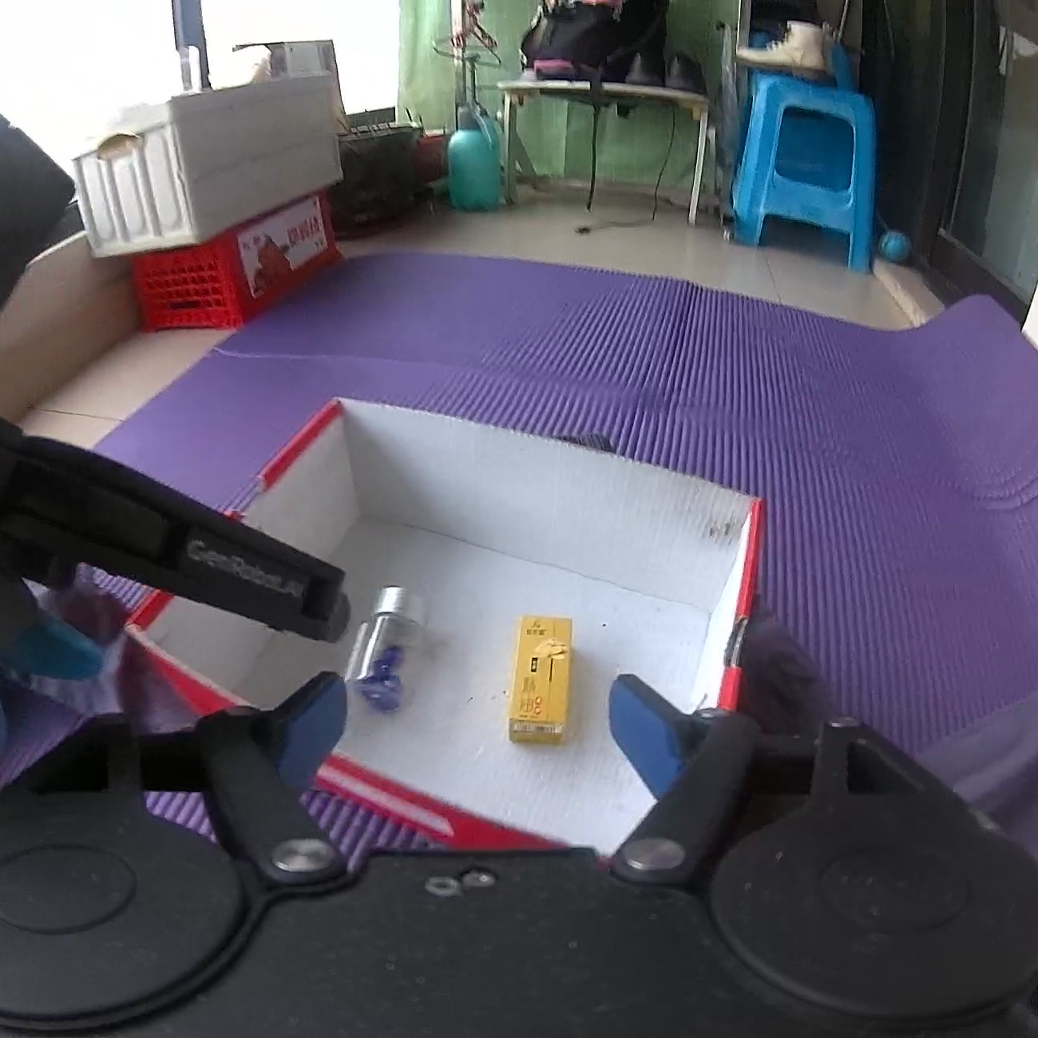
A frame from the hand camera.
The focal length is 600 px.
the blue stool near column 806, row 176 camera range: 105 cm
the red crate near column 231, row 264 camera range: 79 cm
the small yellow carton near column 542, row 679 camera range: 33 cm
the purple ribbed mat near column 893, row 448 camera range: 56 cm
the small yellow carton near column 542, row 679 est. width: 3 cm
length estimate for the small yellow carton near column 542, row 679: 8 cm
